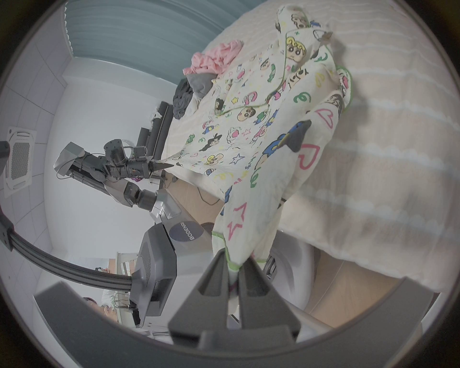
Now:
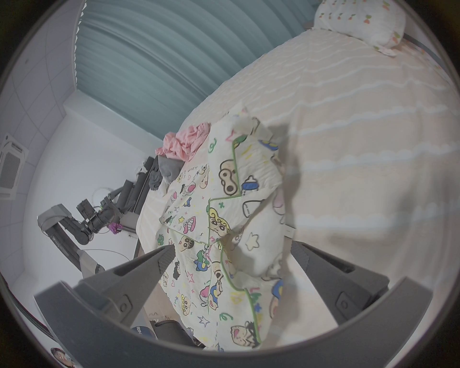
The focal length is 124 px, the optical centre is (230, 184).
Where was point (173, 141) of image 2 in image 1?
[203, 58]
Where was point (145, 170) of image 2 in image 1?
[159, 115]
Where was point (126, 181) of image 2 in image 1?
[142, 129]
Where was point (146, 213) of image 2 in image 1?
[171, 141]
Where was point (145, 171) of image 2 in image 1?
[159, 115]
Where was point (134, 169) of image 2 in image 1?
[148, 117]
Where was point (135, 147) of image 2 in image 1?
[147, 93]
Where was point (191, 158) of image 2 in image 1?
[225, 70]
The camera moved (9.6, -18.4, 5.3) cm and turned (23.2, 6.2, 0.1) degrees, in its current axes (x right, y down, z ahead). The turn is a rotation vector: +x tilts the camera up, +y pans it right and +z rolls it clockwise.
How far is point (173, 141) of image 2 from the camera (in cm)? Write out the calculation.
Match in image 1: (203, 58)
Lens distortion: too large to triangulate
Estimated depth: about 55.6 cm
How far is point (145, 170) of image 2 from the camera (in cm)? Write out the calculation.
Match in image 1: (159, 115)
Lens distortion: too large to triangulate
Estimated depth: about 222.6 cm
